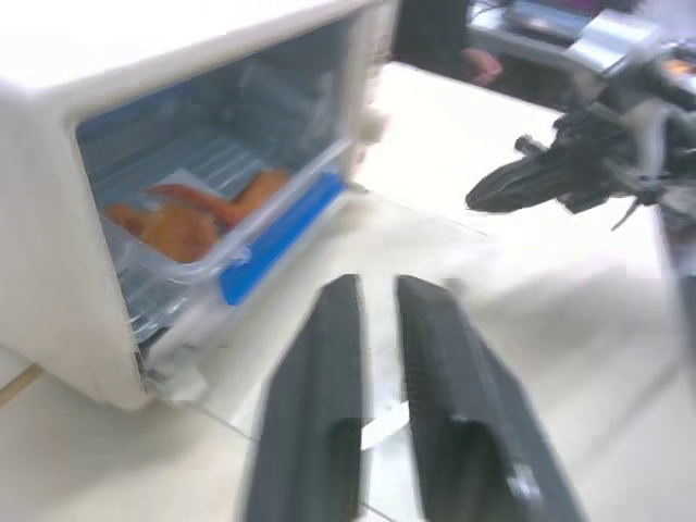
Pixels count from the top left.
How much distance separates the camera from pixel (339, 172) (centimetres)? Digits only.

40.1

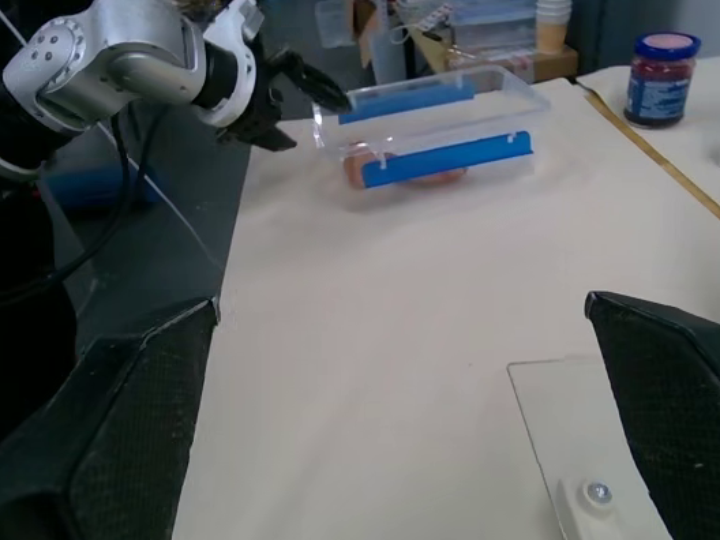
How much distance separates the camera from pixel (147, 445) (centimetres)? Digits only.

7.0

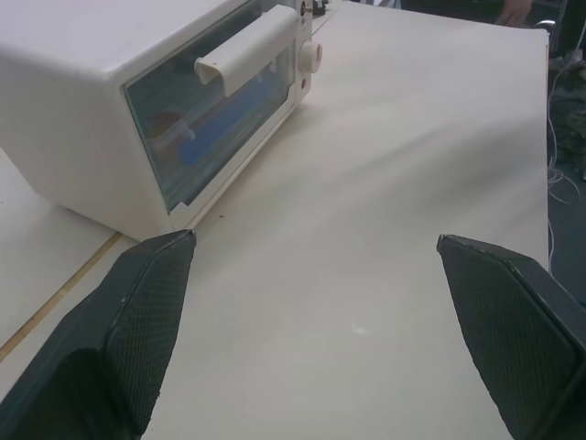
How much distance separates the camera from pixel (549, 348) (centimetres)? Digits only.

6.0

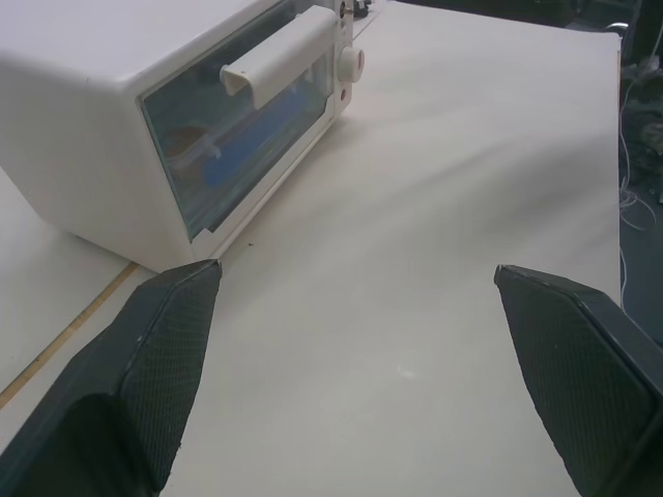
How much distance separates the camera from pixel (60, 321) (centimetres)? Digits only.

32.4

